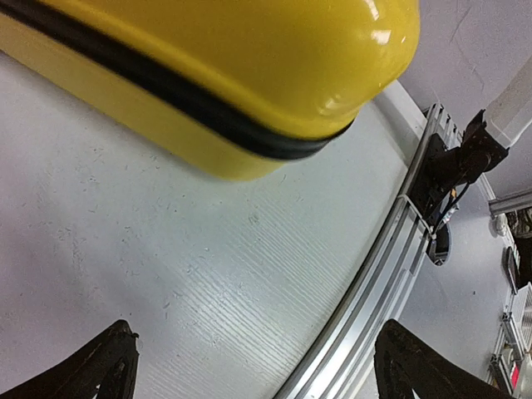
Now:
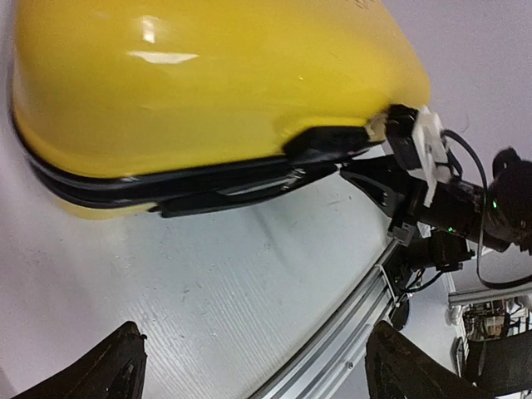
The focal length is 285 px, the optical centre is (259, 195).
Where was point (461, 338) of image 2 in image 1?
[511, 248]
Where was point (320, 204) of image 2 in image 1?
hidden
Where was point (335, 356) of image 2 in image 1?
[370, 315]
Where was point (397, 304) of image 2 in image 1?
[434, 236]
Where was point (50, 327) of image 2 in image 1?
hidden
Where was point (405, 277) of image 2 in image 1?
[436, 201]
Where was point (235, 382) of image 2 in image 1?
[257, 377]
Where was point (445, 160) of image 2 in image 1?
moved
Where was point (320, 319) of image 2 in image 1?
[345, 278]
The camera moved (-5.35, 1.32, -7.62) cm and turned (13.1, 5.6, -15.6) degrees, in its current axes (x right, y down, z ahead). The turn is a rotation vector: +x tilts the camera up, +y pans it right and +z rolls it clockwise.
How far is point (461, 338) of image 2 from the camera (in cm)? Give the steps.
Same point in image 1: (511, 248)
Lens distortion: too large to triangulate
Depth ≈ 64.4 cm
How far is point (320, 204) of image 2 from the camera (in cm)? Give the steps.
Same point in image 1: hidden, so can't triangulate
Depth ≈ 44.0 cm
